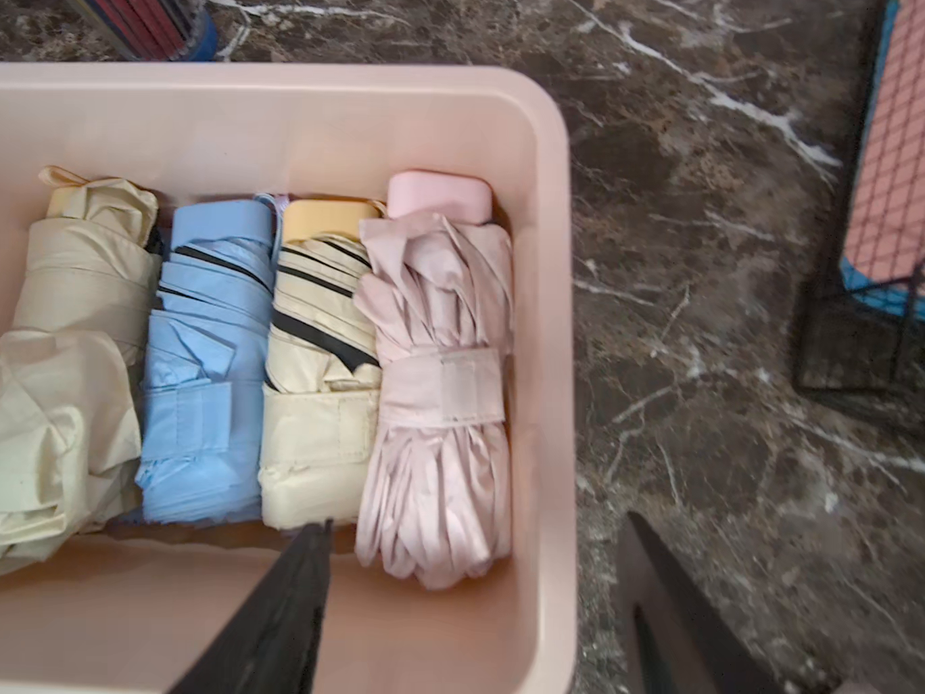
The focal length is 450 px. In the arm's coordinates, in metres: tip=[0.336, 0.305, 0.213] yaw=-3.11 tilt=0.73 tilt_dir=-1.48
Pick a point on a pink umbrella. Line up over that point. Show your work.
Pink umbrella: at (436, 388)
Where the gripper would land: (472, 487)
Gap right in the picture ≈ -0.017 m
Gap up in the picture ≈ 0.039 m
Picture right, in the arm's axes = (cos(yaw), sin(yaw)) = (cos(-3.11), sin(-3.11)) = (-1.000, -0.032)
Picture up, in the arm's axes = (-sin(yaw), cos(yaw)) = (0.032, -1.000)
Move = gap right × picture right + gap up × picture up = -0.017 × (-1.000, -0.032) + 0.039 × (0.032, -1.000) = (0.018, -0.038) m
Target = tip + move = (0.336, 0.305) + (0.018, -0.038) = (0.354, 0.267) m
Length of the move = √(0.018² + (-0.038)²) = 0.042 m
Already lined up (within 0.02 m)? 0.042 ≥ 0.02, so no
